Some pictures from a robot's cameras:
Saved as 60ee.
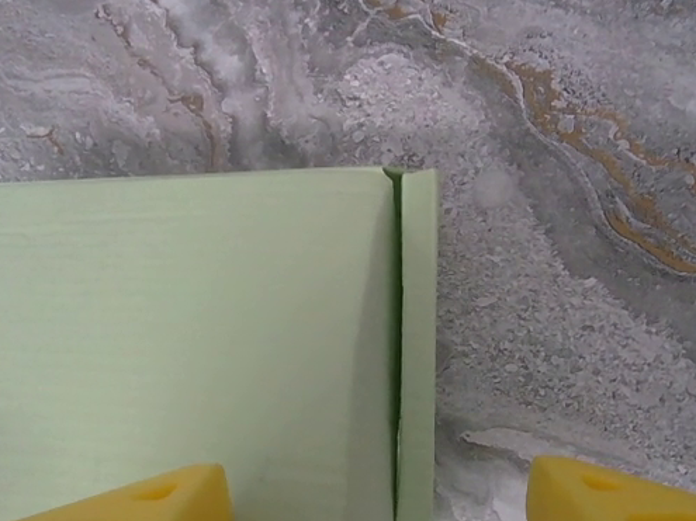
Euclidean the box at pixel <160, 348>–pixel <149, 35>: 5.7 in
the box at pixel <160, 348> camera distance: 4.9 in
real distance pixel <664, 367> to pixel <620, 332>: 0.6 in
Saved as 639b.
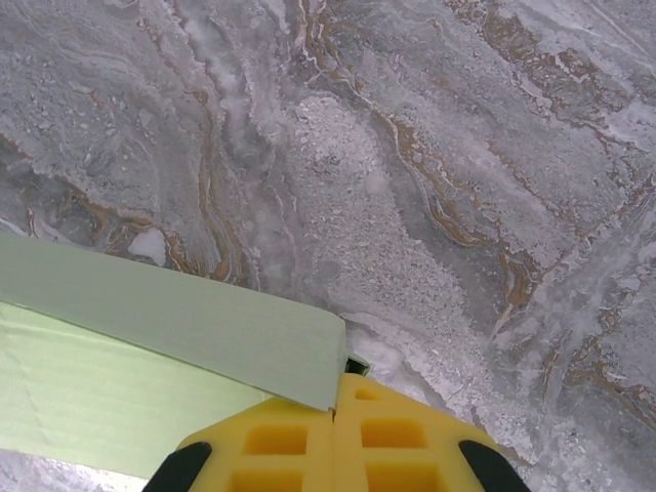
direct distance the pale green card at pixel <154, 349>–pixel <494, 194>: 7.7 in
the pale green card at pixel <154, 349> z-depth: 3.4 in
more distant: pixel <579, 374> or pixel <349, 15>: Pixel <349, 15>
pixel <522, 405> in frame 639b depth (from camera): 8.0 in
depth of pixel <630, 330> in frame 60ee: 5.8 in
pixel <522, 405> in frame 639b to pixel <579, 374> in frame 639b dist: 1.4 in
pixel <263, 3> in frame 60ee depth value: 8.0 in
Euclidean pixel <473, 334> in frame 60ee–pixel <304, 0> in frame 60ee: 5.2 in
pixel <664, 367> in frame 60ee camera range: 5.7 in
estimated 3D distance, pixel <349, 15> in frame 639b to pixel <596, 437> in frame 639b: 10.6 in
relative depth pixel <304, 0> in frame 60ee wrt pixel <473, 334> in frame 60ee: 1.5 in
